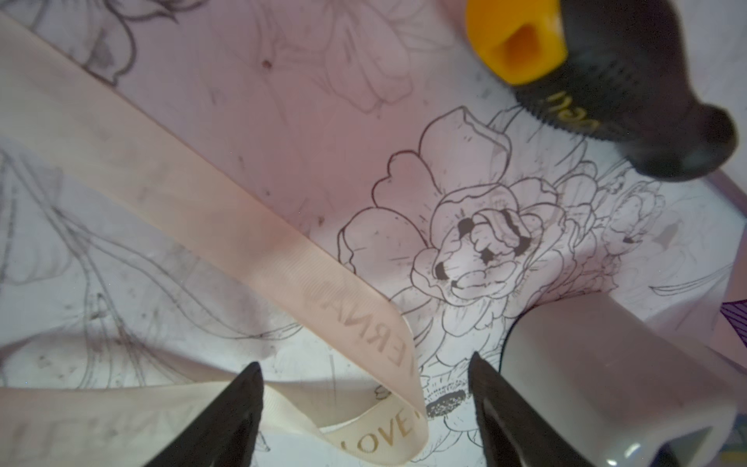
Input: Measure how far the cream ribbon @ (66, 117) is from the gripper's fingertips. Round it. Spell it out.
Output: eleven centimetres
